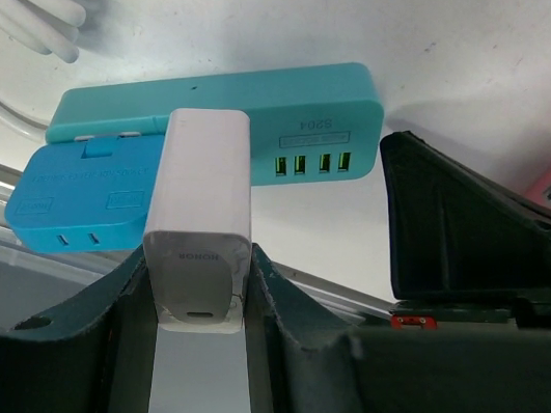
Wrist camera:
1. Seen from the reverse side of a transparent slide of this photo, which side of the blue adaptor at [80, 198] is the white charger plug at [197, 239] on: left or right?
left
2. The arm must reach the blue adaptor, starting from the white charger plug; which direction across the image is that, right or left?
left
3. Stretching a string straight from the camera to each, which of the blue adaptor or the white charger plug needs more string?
the blue adaptor
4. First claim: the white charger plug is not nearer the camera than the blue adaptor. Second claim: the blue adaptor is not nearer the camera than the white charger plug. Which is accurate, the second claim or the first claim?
the second claim
